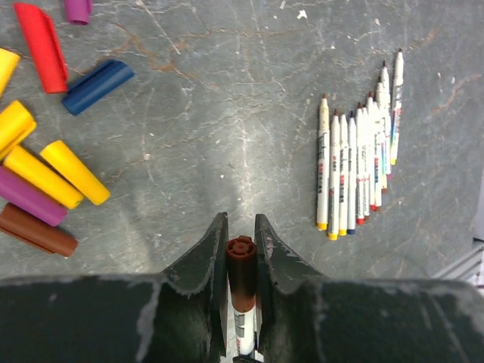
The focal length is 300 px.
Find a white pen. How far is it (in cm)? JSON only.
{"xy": [323, 136], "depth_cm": 28.1}
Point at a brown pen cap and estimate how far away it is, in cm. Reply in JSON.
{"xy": [17, 223], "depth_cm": 15.2}
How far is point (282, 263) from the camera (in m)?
0.085
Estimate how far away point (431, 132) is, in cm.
41.8
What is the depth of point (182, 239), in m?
0.220
